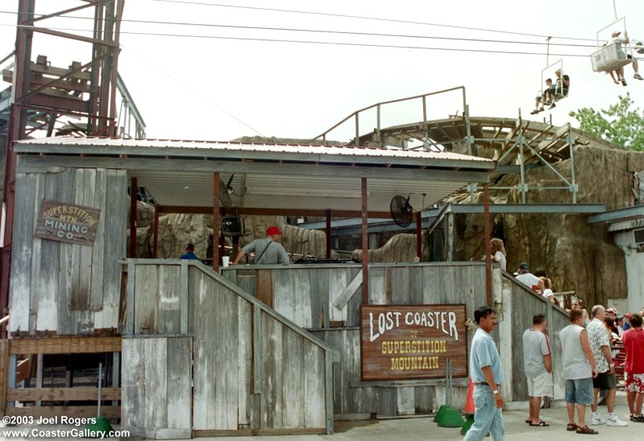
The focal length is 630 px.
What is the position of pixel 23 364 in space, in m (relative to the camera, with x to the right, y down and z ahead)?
(-5.11, 2.48, 10.73)

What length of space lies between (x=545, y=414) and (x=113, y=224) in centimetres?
758

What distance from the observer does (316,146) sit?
10.3 metres

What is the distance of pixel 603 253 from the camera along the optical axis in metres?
19.0

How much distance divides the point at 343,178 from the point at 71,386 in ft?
17.8

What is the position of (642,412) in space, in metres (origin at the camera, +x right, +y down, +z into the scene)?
(5.40, 3.23, 10.53)

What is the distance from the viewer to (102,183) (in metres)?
9.33

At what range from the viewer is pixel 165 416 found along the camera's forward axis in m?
8.66

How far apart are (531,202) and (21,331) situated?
52.9 feet

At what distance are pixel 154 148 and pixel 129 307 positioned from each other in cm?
231

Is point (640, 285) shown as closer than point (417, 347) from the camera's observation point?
No

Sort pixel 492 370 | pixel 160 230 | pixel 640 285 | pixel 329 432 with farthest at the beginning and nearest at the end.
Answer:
pixel 160 230 > pixel 640 285 > pixel 329 432 > pixel 492 370

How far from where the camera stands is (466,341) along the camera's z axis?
34.0 feet

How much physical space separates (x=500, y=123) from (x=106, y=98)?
40.9 ft

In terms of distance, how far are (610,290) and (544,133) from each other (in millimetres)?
5328

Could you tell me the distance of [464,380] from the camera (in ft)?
34.1

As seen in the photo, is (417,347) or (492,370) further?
(417,347)

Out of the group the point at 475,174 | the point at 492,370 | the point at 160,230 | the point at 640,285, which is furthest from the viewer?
the point at 160,230

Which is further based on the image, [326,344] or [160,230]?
[160,230]

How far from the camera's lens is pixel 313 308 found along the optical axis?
399 inches

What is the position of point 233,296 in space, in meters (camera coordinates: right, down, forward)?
(-1.28, 1.10, 9.03)

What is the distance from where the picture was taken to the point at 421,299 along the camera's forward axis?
10375 millimetres

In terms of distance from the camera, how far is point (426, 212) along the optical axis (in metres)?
20.4
